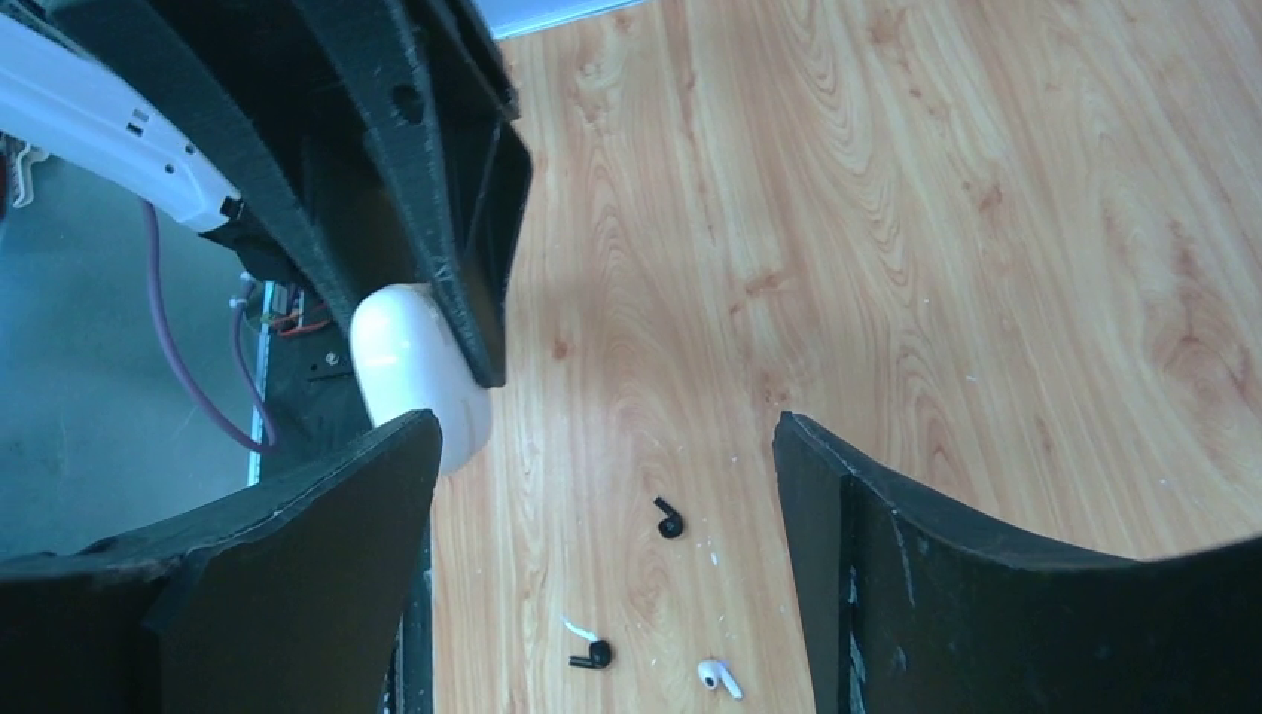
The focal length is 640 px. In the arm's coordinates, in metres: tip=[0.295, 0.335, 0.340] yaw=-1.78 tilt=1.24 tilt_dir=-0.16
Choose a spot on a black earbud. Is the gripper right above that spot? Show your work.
Black earbud: pixel (671, 524)
Where the gripper would land: (694, 540)
Offset right in the image ≈ -0.016 m
Offset up in the image ≈ 0.011 m
Image right, in the arm's axes = (cos(yaw), sin(yaw)) = (cos(-1.78), sin(-1.78)) = (-0.208, -0.978)
Image up, in the arm's axes = (-sin(yaw), cos(yaw)) = (0.978, -0.208)
Move = offset right · image right + offset up · image up = -0.016 · (-0.208, -0.978) + 0.011 · (0.978, -0.208) = (0.014, 0.013) m
New position = tip + move = (0.295, 0.335) + (0.014, 0.013) = (0.309, 0.348) m
Length of the move = √(0.014² + 0.013²) = 0.019 m
Lined up (within 0.02 m)? 0.019 < 0.02, so yes
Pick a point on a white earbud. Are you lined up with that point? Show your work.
White earbud: pixel (712, 670)
Where the gripper would land: (694, 540)
Offset right in the image ≈ 0.008 m
Offset up in the image ≈ -0.082 m
Image right, in the arm's axes = (cos(yaw), sin(yaw)) = (cos(-1.78), sin(-1.78)) = (-0.208, -0.978)
Image up, in the arm's axes = (-sin(yaw), cos(yaw)) = (0.978, -0.208)
Move = offset right · image right + offset up · image up = 0.008 · (-0.208, -0.978) + (-0.082) · (0.978, -0.208) = (-0.082, 0.009) m
New position = tip + move = (0.295, 0.335) + (-0.082, 0.009) = (0.213, 0.344) m
Length of the move = √((-0.082)² + 0.009²) = 0.082 m
Lined up (within 0.02 m)? 0.082 ≥ 0.02, so no
